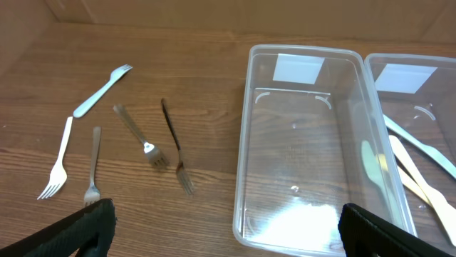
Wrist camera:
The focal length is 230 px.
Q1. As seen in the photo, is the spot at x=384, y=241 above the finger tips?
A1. Nope.

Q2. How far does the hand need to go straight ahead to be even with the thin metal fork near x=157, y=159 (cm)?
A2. It's 25.7 cm.

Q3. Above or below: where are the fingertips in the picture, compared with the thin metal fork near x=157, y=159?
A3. In the picture, the fingertips are below the thin metal fork near x=157, y=159.

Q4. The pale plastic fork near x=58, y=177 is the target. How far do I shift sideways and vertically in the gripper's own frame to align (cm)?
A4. To center the pale plastic fork near x=58, y=177 on the tool axis, the gripper moves 27.9 cm left and 16.3 cm down.

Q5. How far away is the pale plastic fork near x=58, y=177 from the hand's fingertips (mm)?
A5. approx 397 mm

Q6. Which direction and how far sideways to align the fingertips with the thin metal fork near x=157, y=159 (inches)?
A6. For the thin metal fork near x=157, y=159: 4.7 in left.

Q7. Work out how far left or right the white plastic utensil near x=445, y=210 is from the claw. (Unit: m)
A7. That's 0.315 m right.

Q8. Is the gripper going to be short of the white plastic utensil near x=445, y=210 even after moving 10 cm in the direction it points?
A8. yep

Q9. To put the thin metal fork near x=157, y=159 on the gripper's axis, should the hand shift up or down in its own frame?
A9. In the tool frame, pointing straight at the thin metal fork near x=157, y=159 requires the gripper to move down.

